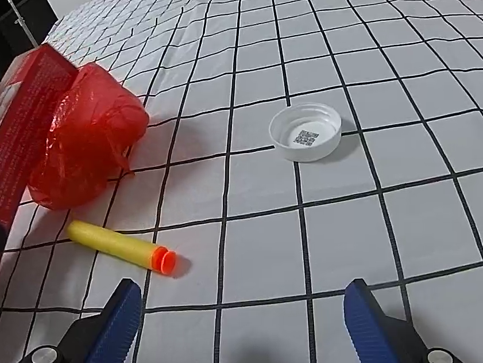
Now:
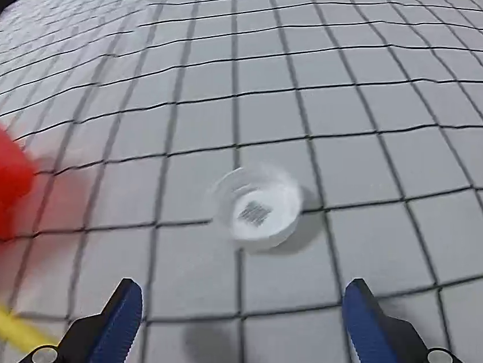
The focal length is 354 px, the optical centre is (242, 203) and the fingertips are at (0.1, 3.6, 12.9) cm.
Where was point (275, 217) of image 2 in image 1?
[321, 137]
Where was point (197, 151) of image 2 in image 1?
[256, 103]
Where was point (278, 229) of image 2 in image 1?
[323, 141]
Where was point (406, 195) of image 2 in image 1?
[424, 118]
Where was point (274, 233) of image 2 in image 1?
[320, 144]
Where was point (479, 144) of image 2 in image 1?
out of view
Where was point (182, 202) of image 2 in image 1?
[248, 137]
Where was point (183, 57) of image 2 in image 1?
[235, 41]
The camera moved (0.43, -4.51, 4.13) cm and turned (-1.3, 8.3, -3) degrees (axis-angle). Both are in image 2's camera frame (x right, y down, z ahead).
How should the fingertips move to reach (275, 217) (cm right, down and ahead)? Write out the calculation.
Match in image 1: (321, 137)
Lens distortion: small
With the camera's turn undone = (321, 137) rotated by (1.3, -8.3, 3) degrees = (272, 133)
Shift in y = 133 - 217 = -84 px
Pixels from centre = 133 - 203 = -70 px
Depth = (focal length * move down - pixels from centre * move ahead) / shift = (354 * (-4.51) - (-70) * 4.13) / (-84) = (-1596.54 - (-289.1)) / (-84) = -1307.44 / (-84) = 15.6 cm
Right of the camera = (x - centre x) * depth / focal length = (275 - 242) * 15.6 / 354 = 1.5 cm
Down from the camera = (y - centre y) * depth / focal length = (217 - 203) * 15.6 / 354 = 0.6 cm
Offset = (right, down, depth) - fingertips = (1.5, 0.6, 15.6) - (0.1, 3.6, 12.9) = (1.4, -3.0, 2.7) cm
Would closing now pinch that exact spot? no
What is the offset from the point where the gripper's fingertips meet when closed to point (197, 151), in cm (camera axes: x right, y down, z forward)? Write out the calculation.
Match in image 1: (256, 103)
Lens distortion: small
With the camera's turn undone = (256, 103) rotated by (1.3, -8.3, 3) degrees = (210, 93)
Shift in y = 93 - 151 = -58 px
Pixels from centre = 93 - 203 = -110 px
Depth = (focal length * move down - pixels from centre * move ahead) / shift = (354 * (-4.51) - (-110) * 4.13) / (-58) = (-1596.54 - (-454.3)) / (-58) = -1142.24 / (-58) = 19.7 cm
Right of the camera = (x - centre x) * depth / focal length = (197 - 242) * 19.7 / 354 = -2.5 cm
Down from the camera = (y - centre y) * depth / focal length = (151 - 203) * 19.7 / 354 = -2.9 cm
Offset = (right, down, depth) - fingertips = (-2.5, -2.9, 19.7) - (0.1, 3.6, 12.9) = (-2.6, -6.5, 6.8) cm
Would closing now pinch that exact spot? no
